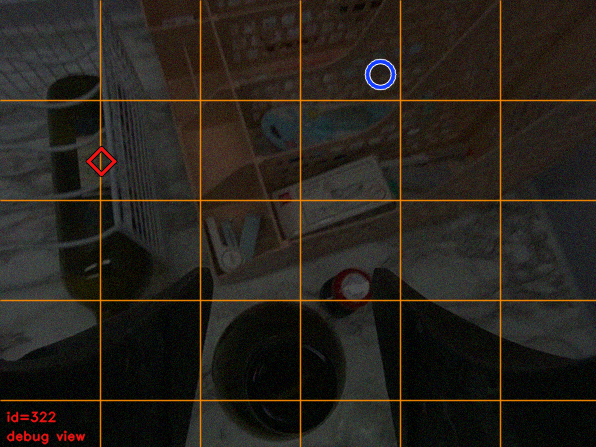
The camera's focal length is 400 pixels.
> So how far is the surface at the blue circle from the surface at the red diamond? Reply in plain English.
About 11.4 inches apart.
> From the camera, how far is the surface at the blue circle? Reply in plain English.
Roughly 17.0 inches.
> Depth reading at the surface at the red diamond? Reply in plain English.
About 13.9 inches from the camera.
